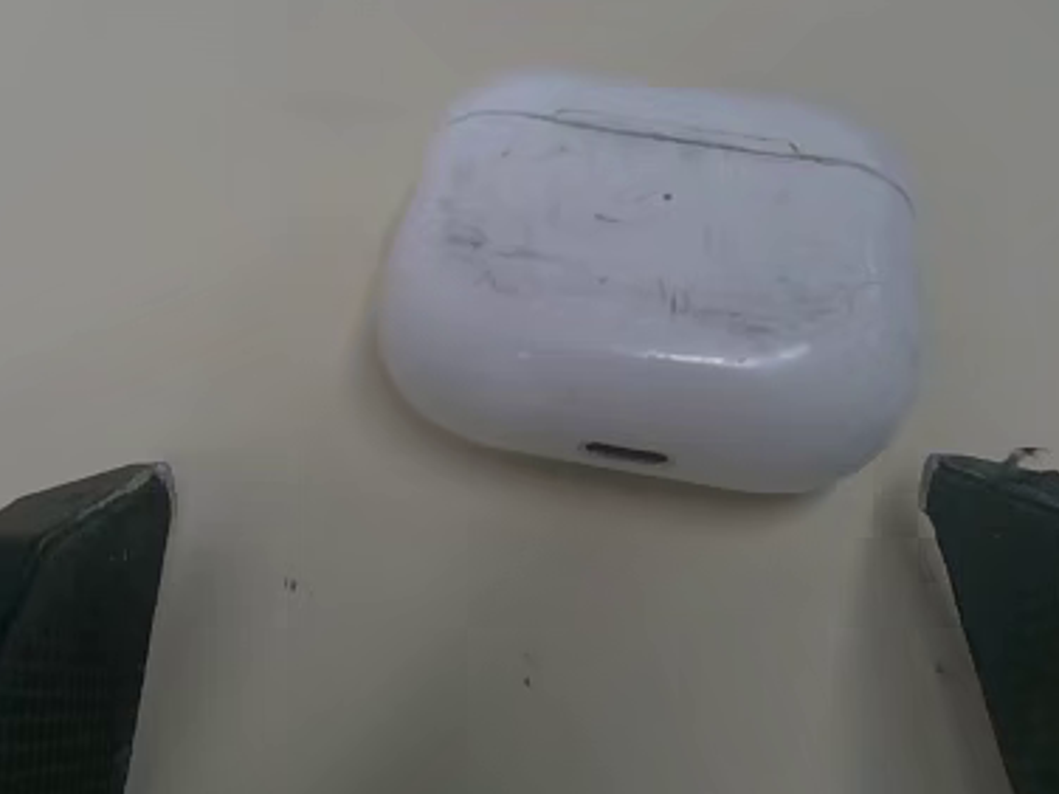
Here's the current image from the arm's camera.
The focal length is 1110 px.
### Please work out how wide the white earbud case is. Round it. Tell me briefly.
I'd say 5 cm.

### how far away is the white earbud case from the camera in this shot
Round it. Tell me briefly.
Maybe 10 cm.

